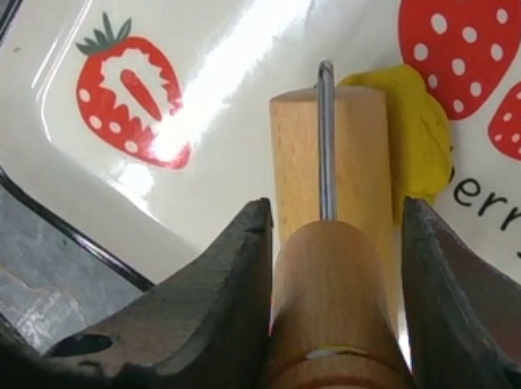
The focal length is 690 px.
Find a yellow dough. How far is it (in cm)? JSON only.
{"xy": [414, 133], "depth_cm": 24.3}
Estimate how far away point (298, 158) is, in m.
0.220
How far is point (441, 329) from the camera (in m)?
0.084
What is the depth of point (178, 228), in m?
0.285
